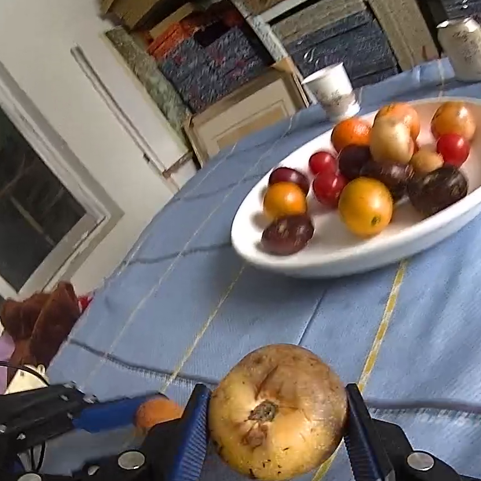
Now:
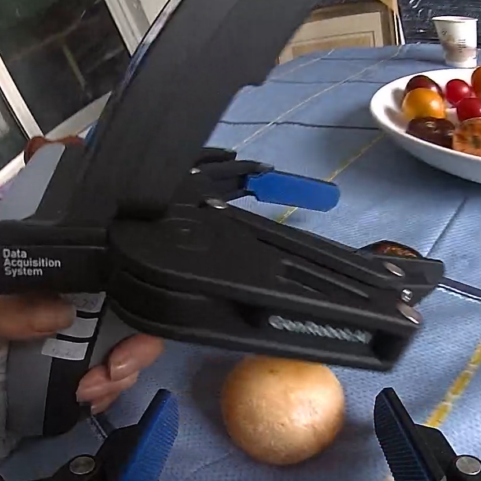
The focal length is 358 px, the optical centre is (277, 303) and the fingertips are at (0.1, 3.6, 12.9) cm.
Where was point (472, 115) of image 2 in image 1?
[326, 193]
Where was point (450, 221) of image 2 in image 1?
[306, 328]
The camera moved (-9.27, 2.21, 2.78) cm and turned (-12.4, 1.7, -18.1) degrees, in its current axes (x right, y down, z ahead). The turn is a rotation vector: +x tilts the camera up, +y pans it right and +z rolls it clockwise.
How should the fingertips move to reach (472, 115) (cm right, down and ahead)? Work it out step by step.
In image 1: (326, 193)
Lens distortion: too large to triangulate
Depth by eye ≈ 23.2 cm
Right of the camera ≈ 16.0 cm
Down from the camera ≈ -15.5 cm
From the fingertips = (right, down, depth) − fingertips = (16.0, -15.5, 23.2) − (0.1, 3.6, 12.9) = (15.9, -19.1, 10.3) cm
Would closing now pinch that exact spot? no
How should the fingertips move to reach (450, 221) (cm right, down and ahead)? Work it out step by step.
In image 1: (306, 328)
Lens distortion: too large to triangulate
Depth by eye ≈ 20.0 cm
Right of the camera ≈ 10.7 cm
Down from the camera ≈ -5.1 cm
From the fingertips = (right, down, depth) − fingertips = (10.7, -5.1, 20.0) − (0.1, 3.6, 12.9) = (10.6, -8.7, 7.1) cm
Would closing now pinch that exact spot? no
